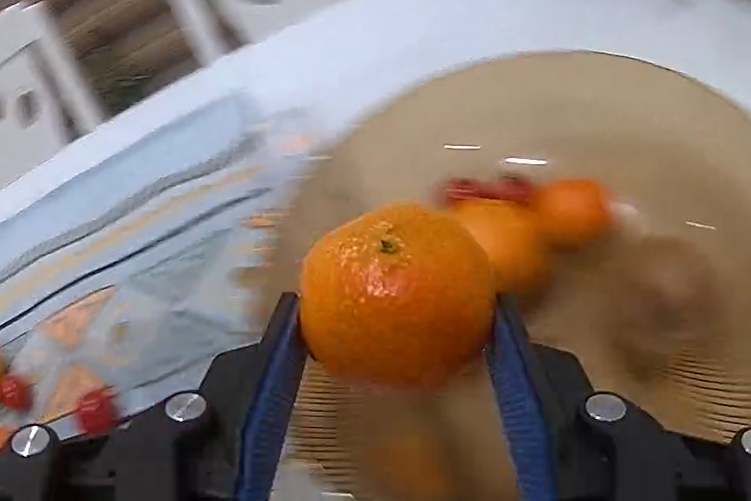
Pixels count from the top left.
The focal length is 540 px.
With the gripper fingers opening to 7cm, is the orange fruit at (x=399, y=284) too wide to fit between them? Answer yes or no. -> no
Vertically in the frame, which direction is the orange fruit at (x=399, y=284) from the cherry tomato at (x=97, y=413): down or up? -> up
Which horizontal direction does the cherry tomato at (x=97, y=413) take toward the orange fruit at (x=399, y=284) in this image, right or left? -> right
Would a robot that picked up the cherry tomato at (x=97, y=413) and carried it to the orange fruit at (x=399, y=284) need to move it farther from the camera or closer to the camera? -> closer
